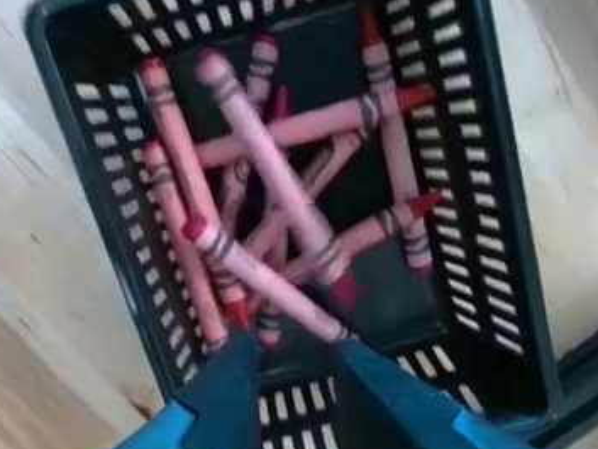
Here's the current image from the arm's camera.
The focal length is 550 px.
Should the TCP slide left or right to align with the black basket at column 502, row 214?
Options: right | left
right
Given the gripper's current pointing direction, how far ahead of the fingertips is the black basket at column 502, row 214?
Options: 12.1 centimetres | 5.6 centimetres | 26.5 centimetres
5.6 centimetres
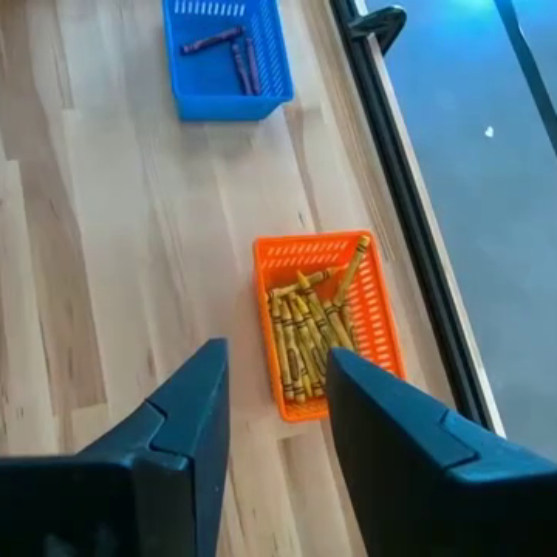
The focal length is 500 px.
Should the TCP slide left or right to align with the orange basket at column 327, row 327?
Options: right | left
right
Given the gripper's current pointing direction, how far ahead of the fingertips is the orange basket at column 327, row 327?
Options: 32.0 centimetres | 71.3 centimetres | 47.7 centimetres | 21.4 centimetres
32.0 centimetres
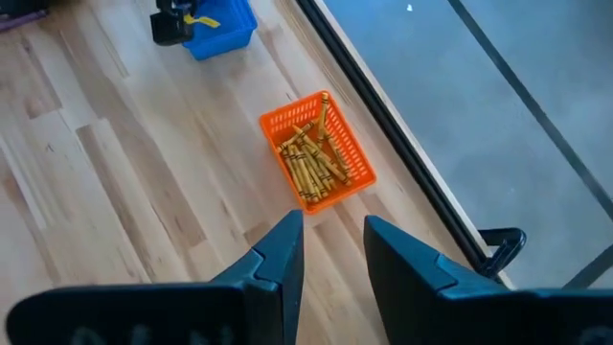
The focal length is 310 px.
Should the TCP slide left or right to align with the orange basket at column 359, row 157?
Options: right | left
right
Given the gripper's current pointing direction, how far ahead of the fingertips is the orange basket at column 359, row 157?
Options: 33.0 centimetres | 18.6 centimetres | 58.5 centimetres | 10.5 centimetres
33.0 centimetres
